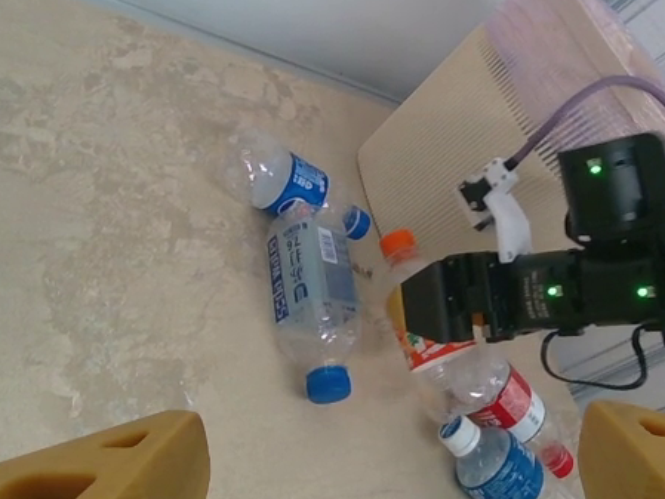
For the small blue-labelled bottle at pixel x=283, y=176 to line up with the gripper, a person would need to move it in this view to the right.
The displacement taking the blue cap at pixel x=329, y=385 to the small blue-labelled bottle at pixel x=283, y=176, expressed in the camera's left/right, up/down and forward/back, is 2 in left, 6 in up and 3 in forward.
